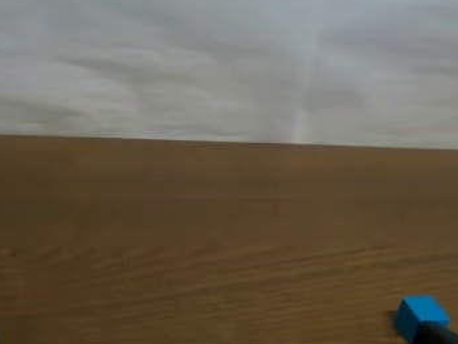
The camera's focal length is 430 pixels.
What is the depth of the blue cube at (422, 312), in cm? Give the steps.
Physical span ≈ 3.8 cm
Opposite edges: (395, 326), (439, 304)
Apparent span = √((439 − 395)² + (326 − 304)²) = 49 px
Depth = focal length × physical span / apparent span = 430 × 3.8 / 49 = 33.3 cm
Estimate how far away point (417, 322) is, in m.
0.327
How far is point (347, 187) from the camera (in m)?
0.567
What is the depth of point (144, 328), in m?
0.325
